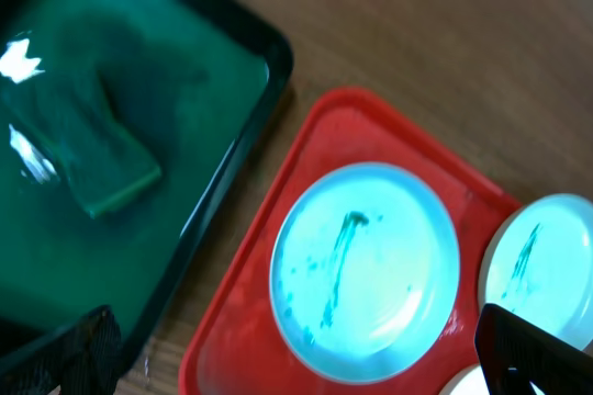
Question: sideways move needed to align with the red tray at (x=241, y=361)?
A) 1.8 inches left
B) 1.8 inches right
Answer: A)

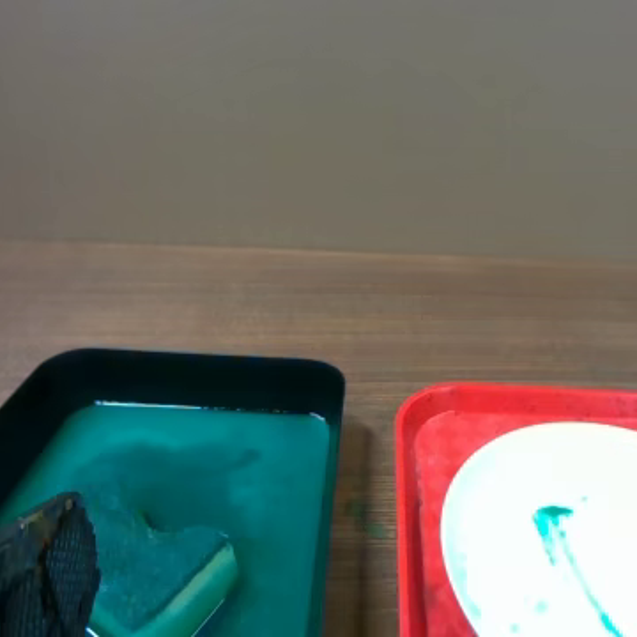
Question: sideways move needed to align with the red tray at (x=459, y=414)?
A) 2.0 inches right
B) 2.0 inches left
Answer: A)

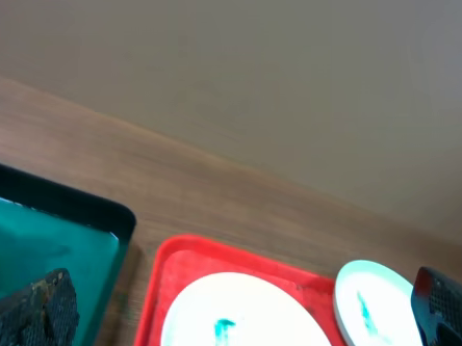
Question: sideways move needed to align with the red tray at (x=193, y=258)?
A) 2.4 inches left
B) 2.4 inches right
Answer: A)

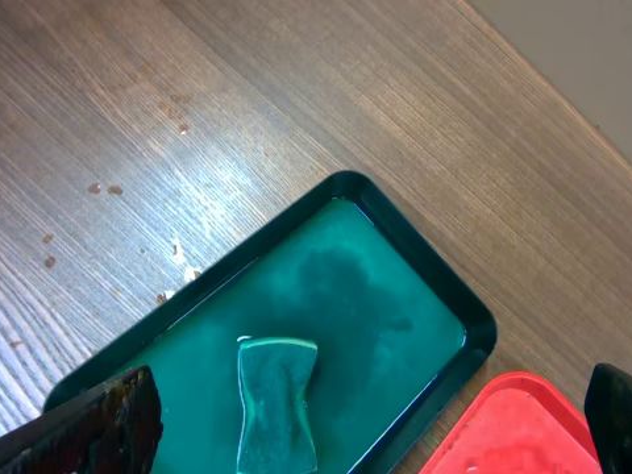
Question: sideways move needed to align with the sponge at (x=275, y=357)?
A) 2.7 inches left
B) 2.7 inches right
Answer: A)

